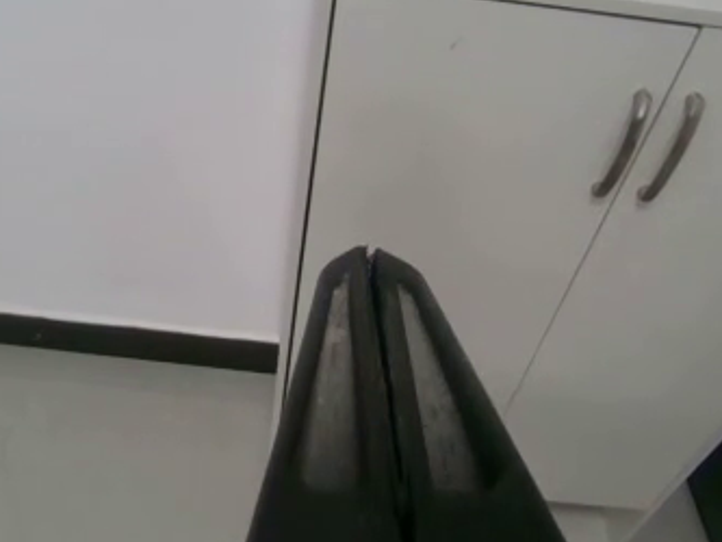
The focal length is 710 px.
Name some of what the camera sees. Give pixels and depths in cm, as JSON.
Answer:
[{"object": "cabinet", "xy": [640, 230], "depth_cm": 58.7}]

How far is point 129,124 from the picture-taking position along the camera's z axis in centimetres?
81.9

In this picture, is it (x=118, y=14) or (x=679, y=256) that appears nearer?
(x=679, y=256)

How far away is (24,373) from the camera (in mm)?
1039

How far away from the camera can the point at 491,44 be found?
0.470 metres

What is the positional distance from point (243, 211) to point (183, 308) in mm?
210

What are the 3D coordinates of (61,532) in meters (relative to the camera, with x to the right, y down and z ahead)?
(-0.392, 0.341, 0.890)

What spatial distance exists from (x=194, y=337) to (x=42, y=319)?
0.750 ft

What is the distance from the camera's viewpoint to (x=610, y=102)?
50.6 centimetres

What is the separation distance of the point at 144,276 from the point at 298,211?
0.510 metres

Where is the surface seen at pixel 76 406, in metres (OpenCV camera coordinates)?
(-0.421, 0.200, 1.017)

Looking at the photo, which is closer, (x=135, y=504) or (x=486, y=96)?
(x=486, y=96)

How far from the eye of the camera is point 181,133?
82.9 centimetres

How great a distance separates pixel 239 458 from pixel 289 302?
0.473 m

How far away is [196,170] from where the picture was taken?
862 millimetres

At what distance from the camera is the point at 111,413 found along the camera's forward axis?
1018mm

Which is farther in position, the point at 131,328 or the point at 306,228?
the point at 131,328

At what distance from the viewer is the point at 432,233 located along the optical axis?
578mm
